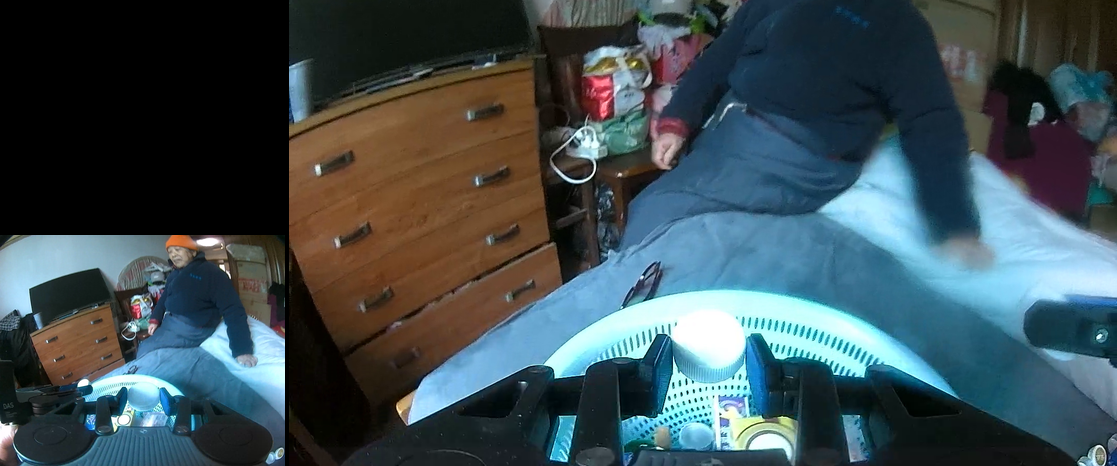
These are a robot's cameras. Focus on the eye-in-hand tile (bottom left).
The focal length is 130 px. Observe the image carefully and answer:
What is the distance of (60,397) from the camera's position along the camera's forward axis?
153mm

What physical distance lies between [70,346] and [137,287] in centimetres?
122.0

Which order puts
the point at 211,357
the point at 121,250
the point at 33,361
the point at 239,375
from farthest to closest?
1. the point at 121,250
2. the point at 33,361
3. the point at 211,357
4. the point at 239,375

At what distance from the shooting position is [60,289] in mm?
1072

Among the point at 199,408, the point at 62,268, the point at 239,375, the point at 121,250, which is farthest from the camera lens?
the point at 121,250

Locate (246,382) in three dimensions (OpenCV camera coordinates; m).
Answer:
(0.460, 0.100, 0.454)

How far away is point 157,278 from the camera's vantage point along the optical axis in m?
1.587

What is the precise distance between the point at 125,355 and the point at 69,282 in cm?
110.9

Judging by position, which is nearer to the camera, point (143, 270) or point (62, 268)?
point (62, 268)

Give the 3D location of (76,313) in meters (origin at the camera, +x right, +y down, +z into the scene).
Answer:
(-0.635, -0.431, 1.073)

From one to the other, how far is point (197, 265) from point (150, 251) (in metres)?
1.614

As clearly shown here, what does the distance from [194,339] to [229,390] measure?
0.399 metres

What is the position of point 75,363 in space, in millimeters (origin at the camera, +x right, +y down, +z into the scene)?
(-649, 37, 1146)

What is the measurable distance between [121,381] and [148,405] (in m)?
0.347

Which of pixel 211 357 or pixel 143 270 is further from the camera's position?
pixel 143 270

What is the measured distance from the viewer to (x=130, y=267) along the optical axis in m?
1.521

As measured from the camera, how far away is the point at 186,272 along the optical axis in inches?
23.37

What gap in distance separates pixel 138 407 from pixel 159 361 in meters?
0.624

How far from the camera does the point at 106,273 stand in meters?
1.387

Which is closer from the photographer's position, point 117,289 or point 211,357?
point 211,357

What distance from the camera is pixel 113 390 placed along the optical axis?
1.515 ft

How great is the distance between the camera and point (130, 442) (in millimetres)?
49

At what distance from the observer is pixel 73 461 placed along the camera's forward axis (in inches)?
1.31
